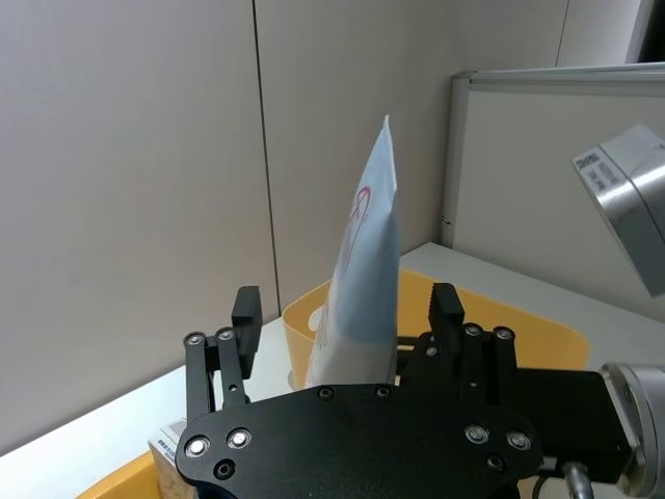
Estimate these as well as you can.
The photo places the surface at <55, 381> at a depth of 46.0 centimeters.
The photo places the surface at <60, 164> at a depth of 39.0 centimeters.
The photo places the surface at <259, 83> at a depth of 51.3 centimeters.
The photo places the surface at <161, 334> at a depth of 54.8 centimeters.
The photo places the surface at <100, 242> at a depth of 44.6 centimeters.
